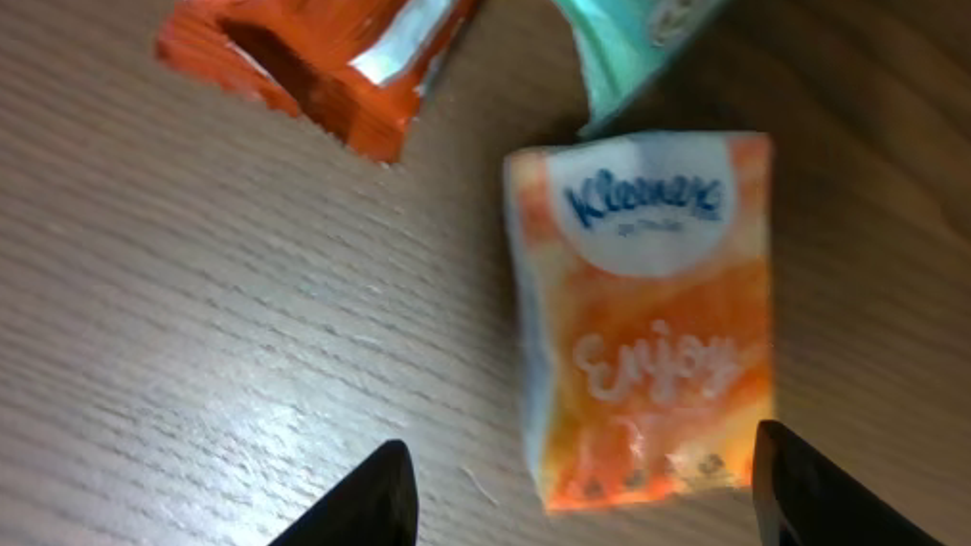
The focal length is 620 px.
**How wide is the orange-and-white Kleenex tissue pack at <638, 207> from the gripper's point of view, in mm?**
48 millimetres.

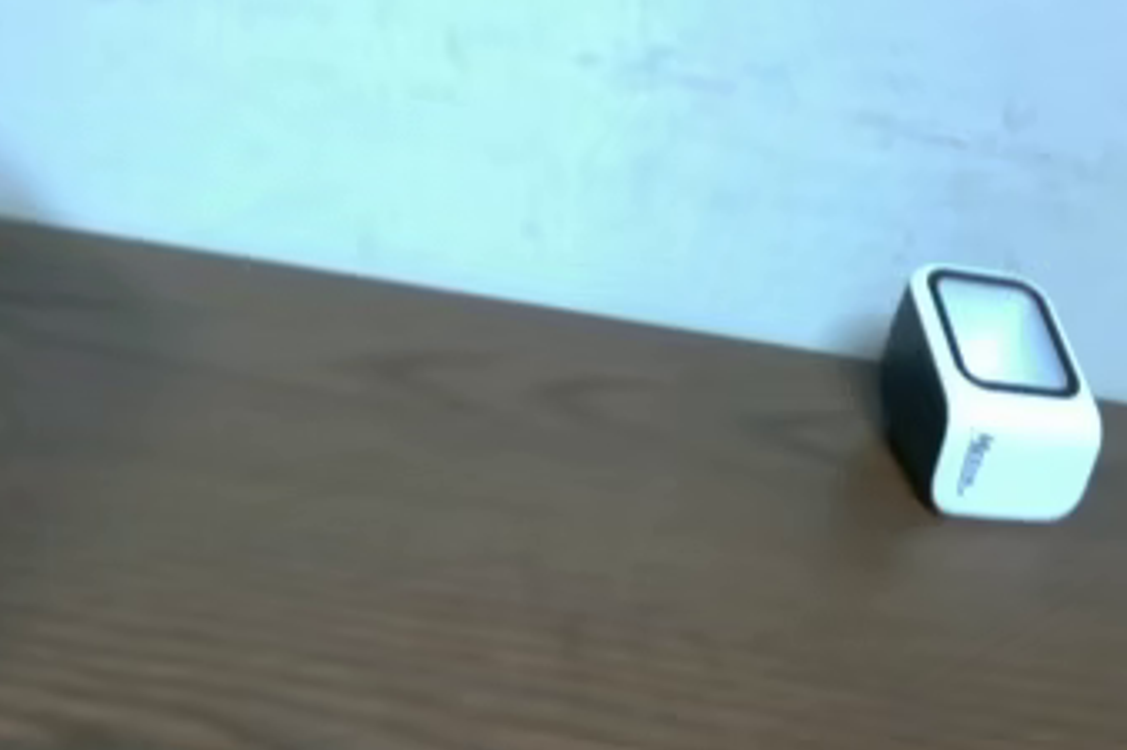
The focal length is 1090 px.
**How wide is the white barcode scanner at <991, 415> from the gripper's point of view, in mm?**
106 millimetres.

